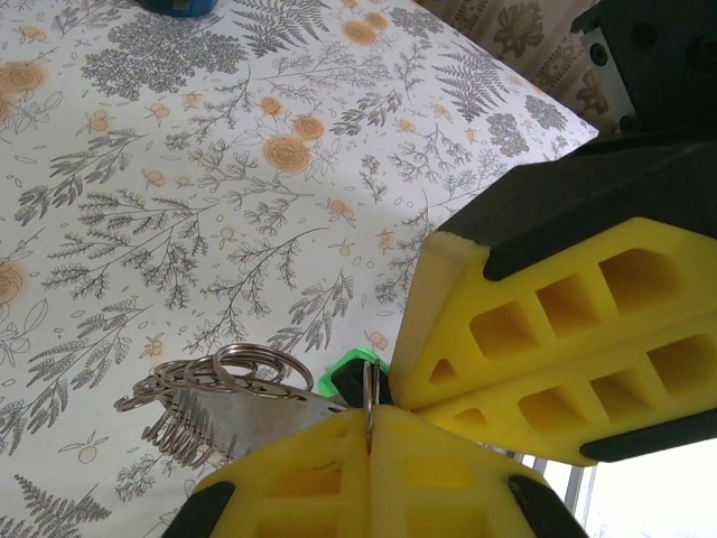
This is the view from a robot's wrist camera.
<question>From where this photo was taken, how far away is point x=522, y=237 (centimeters)?</question>
<answer>7.2</answer>
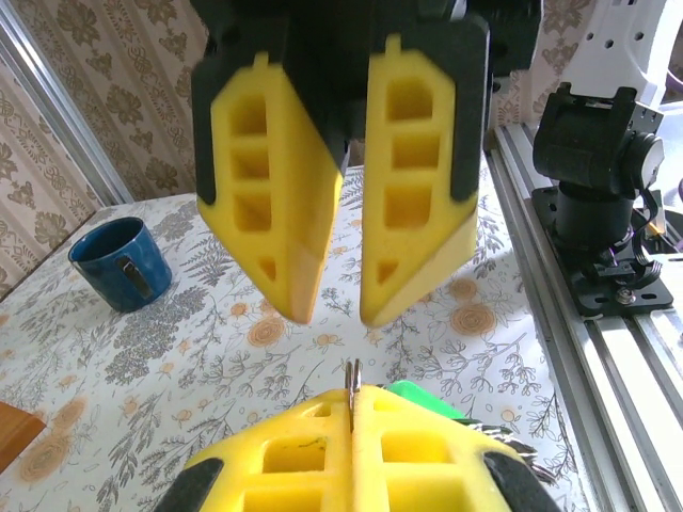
<question>From where this photo was taken, how far away is point x=16, y=214 (centimeters)?</question>
<answer>65.4</answer>
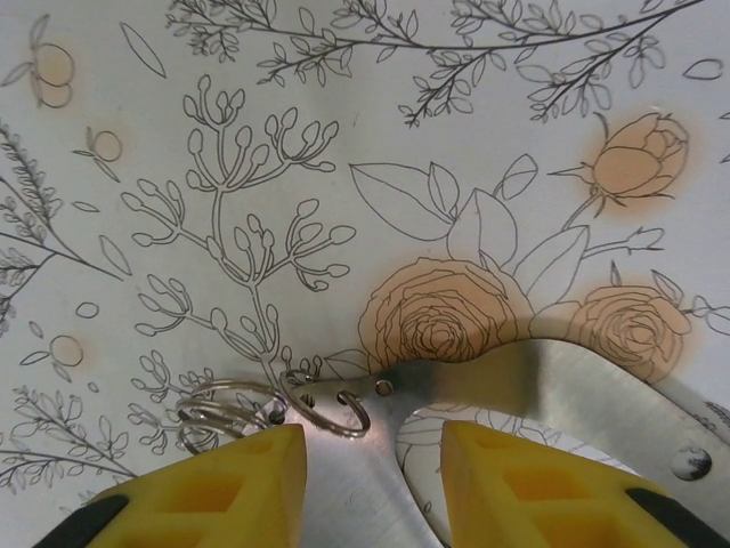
<question>From where this photo was taken, how far away is point x=424, y=155 (centimeters)?</question>
<answer>9.6</answer>
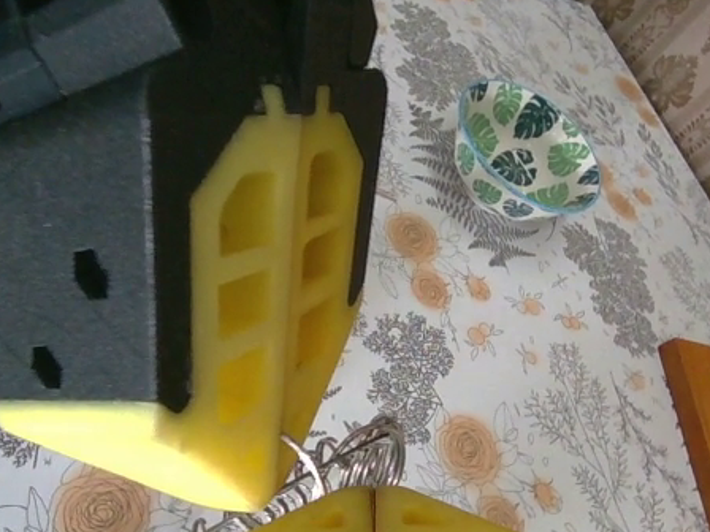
<question>From where this photo was taken, how far away is point x=314, y=284 (centimeters)?</question>
<answer>9.6</answer>
